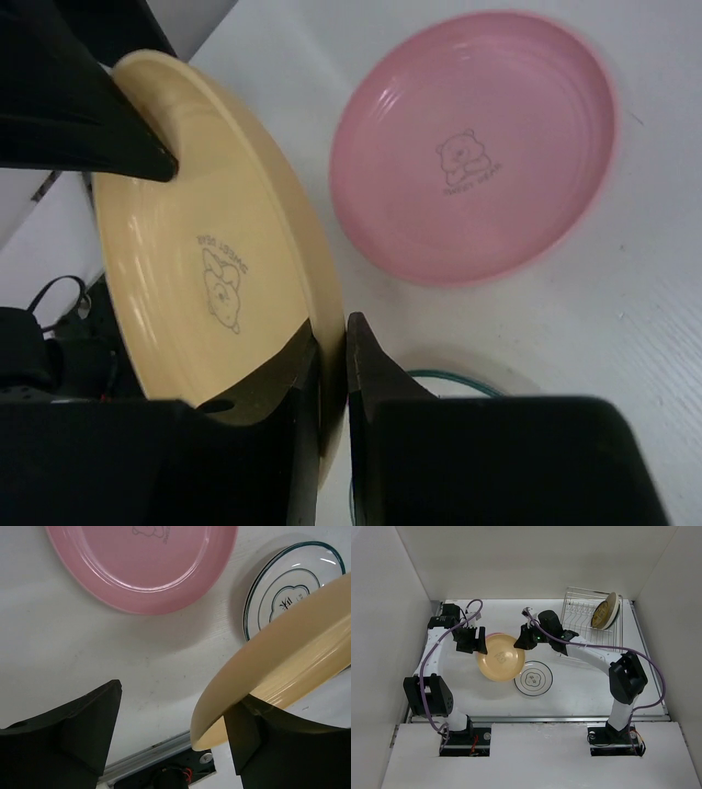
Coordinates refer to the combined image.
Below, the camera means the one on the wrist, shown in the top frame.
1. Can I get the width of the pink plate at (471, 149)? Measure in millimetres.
about 199 millimetres
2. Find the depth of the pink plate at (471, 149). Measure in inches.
about 12.0 inches
